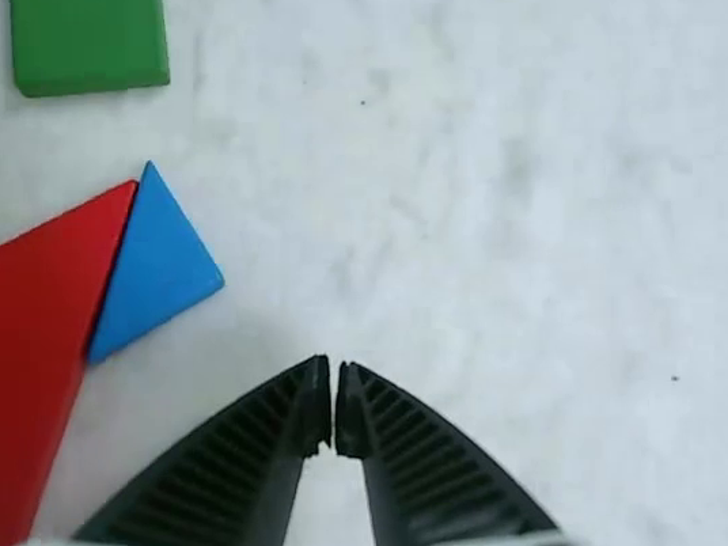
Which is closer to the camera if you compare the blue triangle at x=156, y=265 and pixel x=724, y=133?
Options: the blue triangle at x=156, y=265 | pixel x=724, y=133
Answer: the blue triangle at x=156, y=265
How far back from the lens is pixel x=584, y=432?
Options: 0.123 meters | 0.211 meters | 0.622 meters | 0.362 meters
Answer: 0.211 meters
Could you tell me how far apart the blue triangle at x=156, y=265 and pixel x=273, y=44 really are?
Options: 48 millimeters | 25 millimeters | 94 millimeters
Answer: 94 millimeters
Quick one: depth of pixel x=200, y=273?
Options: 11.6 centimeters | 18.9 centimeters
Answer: 18.9 centimeters
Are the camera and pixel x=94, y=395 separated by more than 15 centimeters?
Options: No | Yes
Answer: Yes
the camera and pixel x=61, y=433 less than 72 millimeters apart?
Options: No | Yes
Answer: No
